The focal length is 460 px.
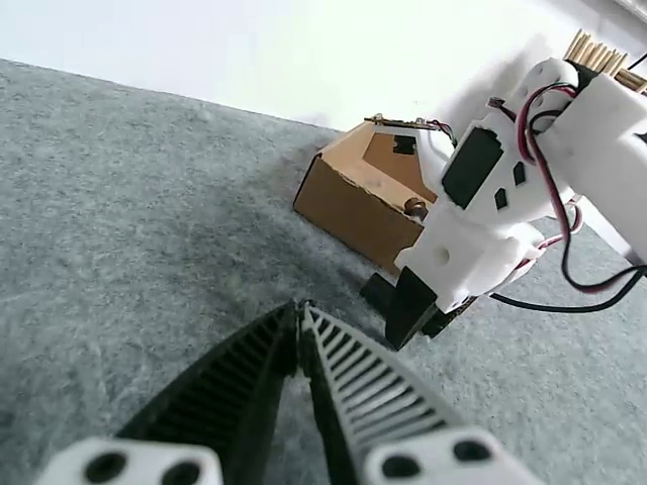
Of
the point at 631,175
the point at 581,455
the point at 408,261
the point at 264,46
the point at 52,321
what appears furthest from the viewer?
the point at 264,46

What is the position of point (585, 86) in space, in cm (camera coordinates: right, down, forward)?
(10.8, -6.4, 18.9)

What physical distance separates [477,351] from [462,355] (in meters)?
0.02

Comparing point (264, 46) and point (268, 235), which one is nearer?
point (268, 235)

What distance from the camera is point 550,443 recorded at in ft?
0.90

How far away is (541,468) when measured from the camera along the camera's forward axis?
0.26 meters

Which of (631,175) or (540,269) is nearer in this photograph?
(631,175)

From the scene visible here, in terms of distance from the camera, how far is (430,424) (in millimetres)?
83

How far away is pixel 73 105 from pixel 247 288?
0.20m

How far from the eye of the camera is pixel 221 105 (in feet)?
1.41

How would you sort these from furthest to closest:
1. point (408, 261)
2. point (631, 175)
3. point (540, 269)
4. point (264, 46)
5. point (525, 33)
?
point (525, 33), point (540, 269), point (264, 46), point (408, 261), point (631, 175)

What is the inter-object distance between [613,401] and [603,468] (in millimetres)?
72

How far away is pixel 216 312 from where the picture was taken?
0.24 m

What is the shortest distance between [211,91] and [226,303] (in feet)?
0.80

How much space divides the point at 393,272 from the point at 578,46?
0.35 m

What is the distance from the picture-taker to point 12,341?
7.39 inches

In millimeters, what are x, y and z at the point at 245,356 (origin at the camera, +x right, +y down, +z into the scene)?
(-19, 27, 109)

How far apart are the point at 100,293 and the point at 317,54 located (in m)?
0.31

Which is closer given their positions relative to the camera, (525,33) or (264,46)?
(264,46)

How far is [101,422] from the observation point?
17.7 centimetres

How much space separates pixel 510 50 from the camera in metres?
0.52

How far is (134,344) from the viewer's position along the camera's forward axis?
20.9cm

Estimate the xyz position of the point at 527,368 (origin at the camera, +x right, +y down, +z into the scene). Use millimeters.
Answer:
(143, 88, 322)
